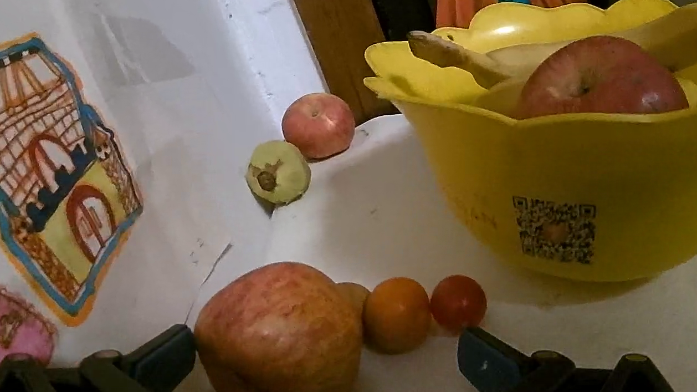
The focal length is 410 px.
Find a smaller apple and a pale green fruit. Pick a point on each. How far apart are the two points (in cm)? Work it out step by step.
Smaller apple: at (317, 124), depth ≈ 36.1 cm
Pale green fruit: at (277, 178), depth ≈ 31.1 cm
Gap across the image ≈ 6.2 cm
Depth gap = 36.1 - 31.1 = 5.0 cm
Distance = √(gap across the image² + depth gap²) = √(6.2² + 5.0²) = 8.0 cm
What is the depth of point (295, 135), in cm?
36.9
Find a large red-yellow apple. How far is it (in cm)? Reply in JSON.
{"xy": [279, 345], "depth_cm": 12.5}
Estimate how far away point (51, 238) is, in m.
0.116
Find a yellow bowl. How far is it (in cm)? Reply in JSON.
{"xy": [572, 190], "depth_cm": 10.9}
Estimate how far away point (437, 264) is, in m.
0.213
